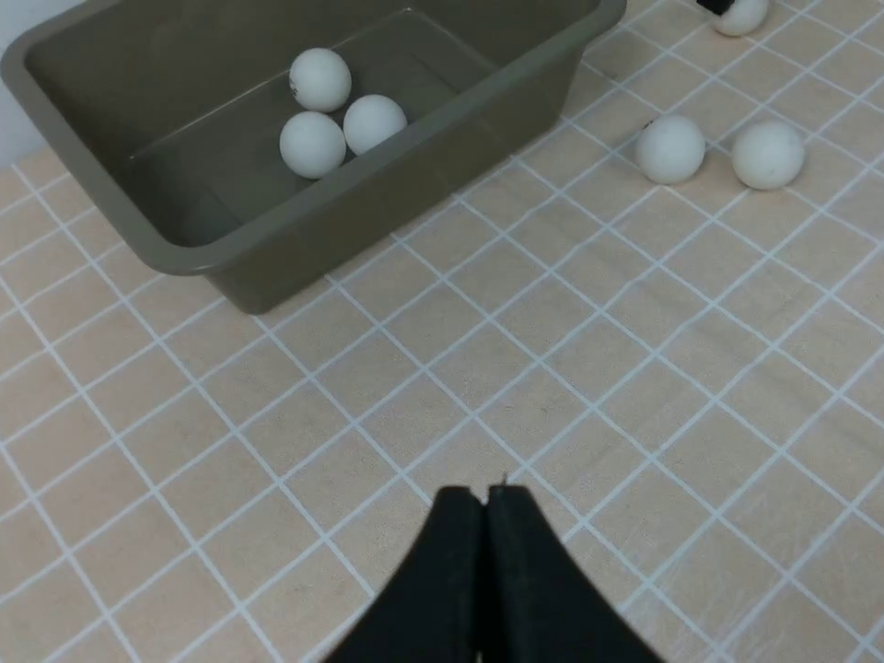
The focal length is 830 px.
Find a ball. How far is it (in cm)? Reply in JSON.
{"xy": [668, 148], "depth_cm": 48.2}
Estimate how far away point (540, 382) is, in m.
0.435
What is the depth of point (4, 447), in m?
0.434
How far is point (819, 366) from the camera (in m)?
0.431
